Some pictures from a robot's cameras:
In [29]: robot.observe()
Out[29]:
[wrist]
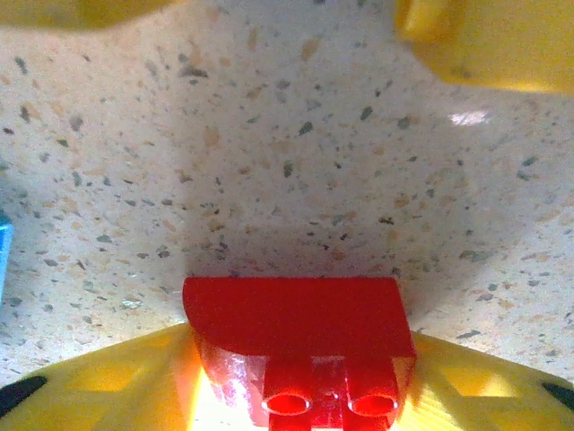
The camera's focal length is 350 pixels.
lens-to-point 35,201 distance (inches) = 3
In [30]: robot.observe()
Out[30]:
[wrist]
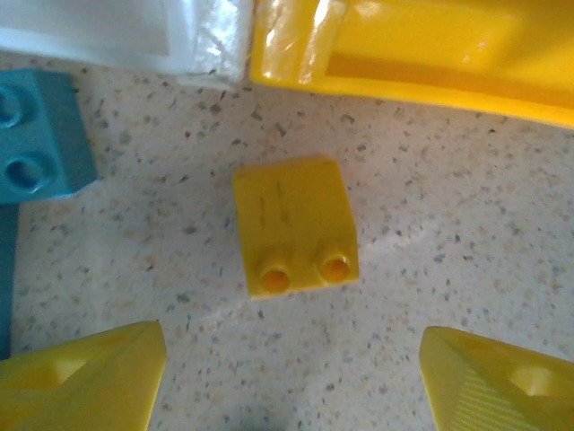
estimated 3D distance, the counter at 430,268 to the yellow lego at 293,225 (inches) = 3
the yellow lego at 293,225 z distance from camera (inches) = 4
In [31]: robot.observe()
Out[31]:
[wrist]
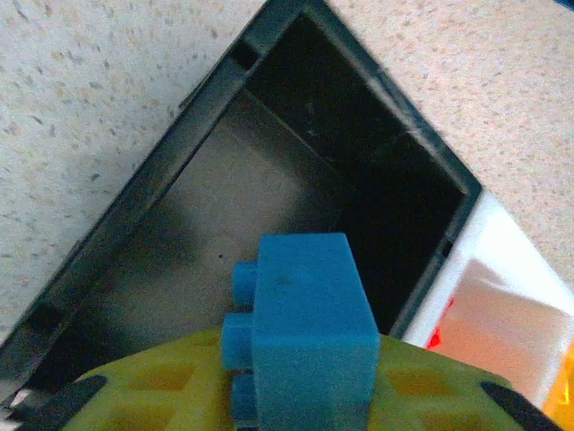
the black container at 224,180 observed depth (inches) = 7
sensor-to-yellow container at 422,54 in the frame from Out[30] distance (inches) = 3
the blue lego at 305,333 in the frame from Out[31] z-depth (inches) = 2
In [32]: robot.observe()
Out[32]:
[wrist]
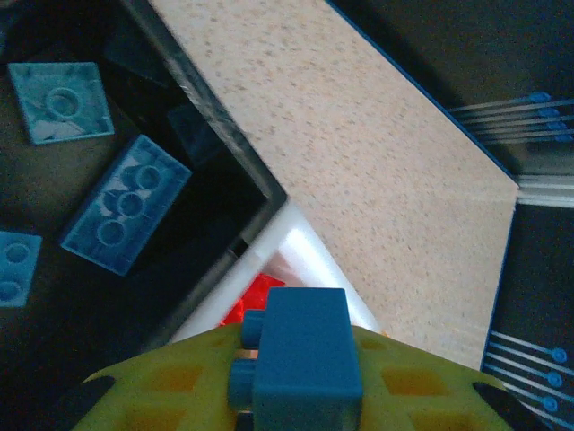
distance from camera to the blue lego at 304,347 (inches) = 3
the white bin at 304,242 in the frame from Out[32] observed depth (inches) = 7
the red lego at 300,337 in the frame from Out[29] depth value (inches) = 3
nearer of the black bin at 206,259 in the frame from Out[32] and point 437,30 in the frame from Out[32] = black bin at 206,259 in the frame from Out[32]
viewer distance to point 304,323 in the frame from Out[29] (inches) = 3
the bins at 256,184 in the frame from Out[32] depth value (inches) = 6
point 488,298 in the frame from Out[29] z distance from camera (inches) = 3
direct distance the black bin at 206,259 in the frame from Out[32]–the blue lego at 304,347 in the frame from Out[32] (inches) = 3
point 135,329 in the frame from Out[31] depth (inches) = 7
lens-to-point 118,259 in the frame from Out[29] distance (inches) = 3
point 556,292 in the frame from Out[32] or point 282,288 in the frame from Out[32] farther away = point 556,292 in the frame from Out[32]
